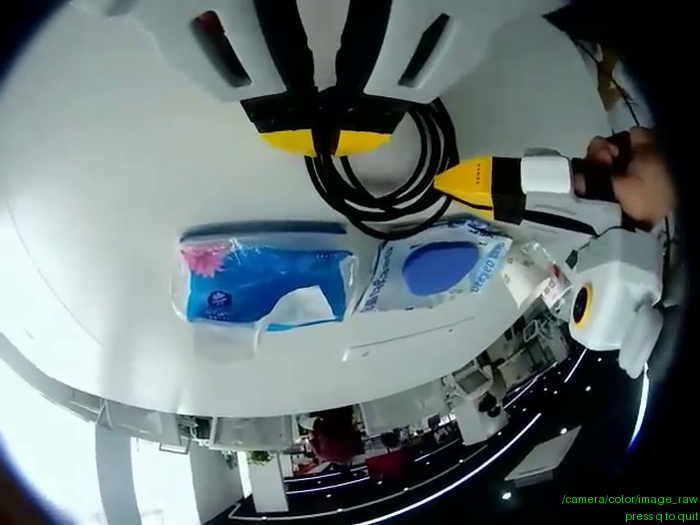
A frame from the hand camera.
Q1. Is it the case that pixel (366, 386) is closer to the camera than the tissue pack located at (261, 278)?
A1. no

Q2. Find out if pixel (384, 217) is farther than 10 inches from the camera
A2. no

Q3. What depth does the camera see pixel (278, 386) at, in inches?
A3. about 17.6 inches

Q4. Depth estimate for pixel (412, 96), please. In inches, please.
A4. about 2.4 inches

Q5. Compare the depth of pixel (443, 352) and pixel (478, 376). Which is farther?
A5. pixel (478, 376)

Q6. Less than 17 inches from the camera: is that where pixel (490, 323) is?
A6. no

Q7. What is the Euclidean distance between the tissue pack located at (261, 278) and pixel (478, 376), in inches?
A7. about 124.2 inches

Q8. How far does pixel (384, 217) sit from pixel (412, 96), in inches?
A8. about 4.3 inches

